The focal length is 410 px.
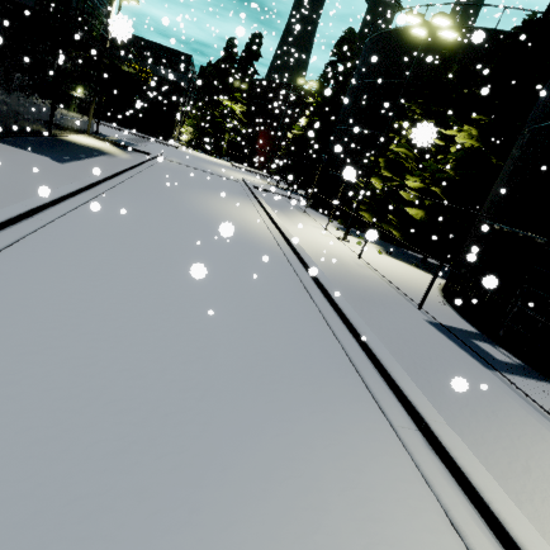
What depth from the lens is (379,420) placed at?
5.95 meters

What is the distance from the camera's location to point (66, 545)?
273 cm

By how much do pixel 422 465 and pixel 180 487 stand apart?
3.11 m

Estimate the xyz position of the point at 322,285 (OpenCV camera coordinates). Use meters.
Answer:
(1.21, 0.30, 10.98)

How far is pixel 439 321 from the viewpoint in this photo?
39.4ft

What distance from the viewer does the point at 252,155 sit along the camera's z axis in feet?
198

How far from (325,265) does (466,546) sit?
11256 millimetres

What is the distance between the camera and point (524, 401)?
835 cm

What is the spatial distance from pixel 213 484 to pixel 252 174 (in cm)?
4936

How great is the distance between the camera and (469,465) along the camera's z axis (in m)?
5.09

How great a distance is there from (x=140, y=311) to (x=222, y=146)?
179 feet

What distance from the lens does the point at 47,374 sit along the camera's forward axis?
14.1 feet

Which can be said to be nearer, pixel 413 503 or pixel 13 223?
pixel 413 503

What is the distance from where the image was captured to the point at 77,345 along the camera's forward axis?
4.99 meters

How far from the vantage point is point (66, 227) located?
9113mm

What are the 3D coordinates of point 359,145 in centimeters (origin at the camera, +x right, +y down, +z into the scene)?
(543, -858, 2782)

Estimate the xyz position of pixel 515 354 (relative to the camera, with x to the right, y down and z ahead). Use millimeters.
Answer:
(6141, 2070, 11153)

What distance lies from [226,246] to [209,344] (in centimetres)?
650

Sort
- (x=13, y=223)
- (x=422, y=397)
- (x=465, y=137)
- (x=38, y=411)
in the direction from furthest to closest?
1. (x=465, y=137)
2. (x=13, y=223)
3. (x=422, y=397)
4. (x=38, y=411)

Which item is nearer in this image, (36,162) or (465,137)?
(36,162)

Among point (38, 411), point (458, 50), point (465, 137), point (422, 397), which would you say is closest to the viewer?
point (38, 411)

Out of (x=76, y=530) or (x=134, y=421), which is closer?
(x=76, y=530)

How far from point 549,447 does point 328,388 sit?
374 centimetres
